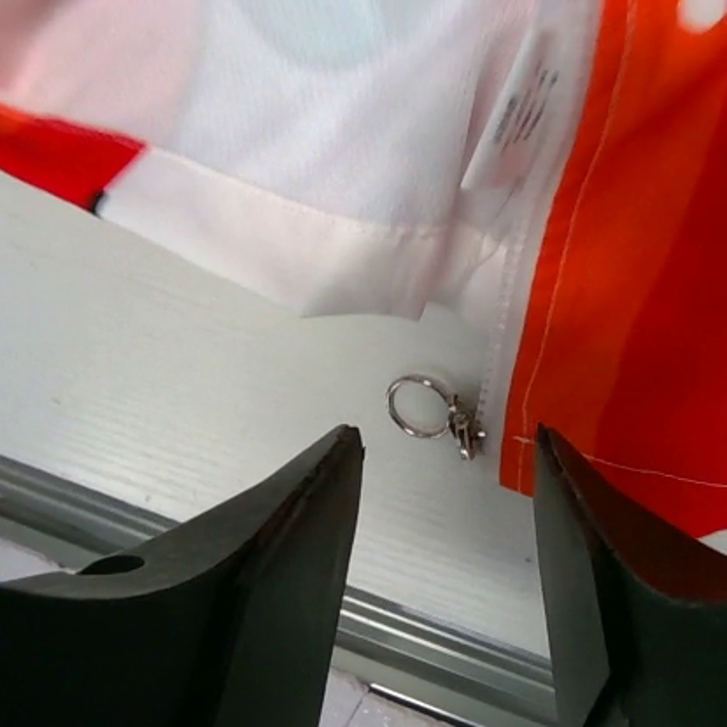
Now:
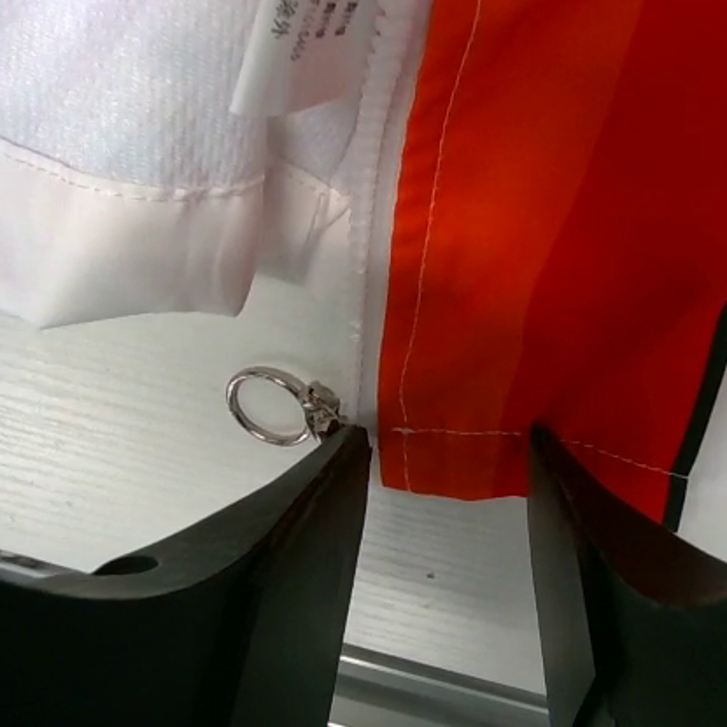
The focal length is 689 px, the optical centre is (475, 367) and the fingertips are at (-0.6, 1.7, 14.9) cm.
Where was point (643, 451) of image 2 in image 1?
[713, 468]
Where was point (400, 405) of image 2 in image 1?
[522, 417]
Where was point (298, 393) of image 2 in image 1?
[446, 397]
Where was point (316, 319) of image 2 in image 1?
[465, 340]
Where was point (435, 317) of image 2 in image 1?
[556, 348]
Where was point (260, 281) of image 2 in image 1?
[429, 304]
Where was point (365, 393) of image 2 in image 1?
[497, 403]
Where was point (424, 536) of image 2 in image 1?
[527, 526]
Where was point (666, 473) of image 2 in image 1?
out of view
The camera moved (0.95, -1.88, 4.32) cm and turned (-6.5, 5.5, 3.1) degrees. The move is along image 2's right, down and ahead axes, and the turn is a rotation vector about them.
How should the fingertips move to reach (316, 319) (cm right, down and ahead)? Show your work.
Match in image 1: (465, 340)
Lens distortion: small
Corrected for the turn = (465, 340) rotated by (6.5, -5.5, -3.1) degrees = (394, 263)
Parallax in x = 394 − 316 = 78 px
Pixels from centre = 394 − 475 = -81 px
Depth = (focal length × move right − pixels from centre × move ahead) / parallax = (689 × 0.95 − (-81) × 4.32) / 78 = (654.55 − (-349.92)) / 78 = 1004.47 / 78 = 12.9 cm
Right of the camera = (x − centre x) × depth / focal length = (316 − 475) × 12.9 / 689 = -3.0 cm
Down from the camera = (y − centre y) × depth / focal length = (319 − 367) × 12.9 / 689 = -0.9 cm
Offset = (right, down, depth) − fingertips = (-3.0, -0.9, 12.9) − (-0.6, 1.7, 14.9) = (-2.4, -2.6, -2.0) cm
If I closed now, would that point be between the fingertips? no
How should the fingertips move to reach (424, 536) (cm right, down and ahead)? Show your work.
Match in image 1: (527, 526)
Lens distortion: small
Corrected for the turn = (527, 526) rotated by (6.5, -5.5, -3.1) degrees = (467, 444)
Parallax in y = 444 − 536 = -92 px
Pixels from centre = 444 − 367 = 77 px
Depth = (focal length × move down − pixels from centre × move ahead) / parallax = (689 × (-1.88) − 77 × 4.32) / (-92) = (-1295.32 − 332.64) / (-92) = -1627.96 / (-92) = 17.7 cm
Right of the camera = (x − centre x) × depth / focal length = (424 − 475) × 17.7 / 689 = -1.3 cm
Down from the camera = (y − centre y) × depth / focal length = (536 − 367) × 17.7 / 689 = 4.3 cm
Offset = (right, down, depth) − fingertips = (-1.3, 4.3, 17.7) − (-0.6, 1.7, 14.9) = (-0.7, 2.6, 2.8) cm
If I closed now, would that point be between the fingertips? no
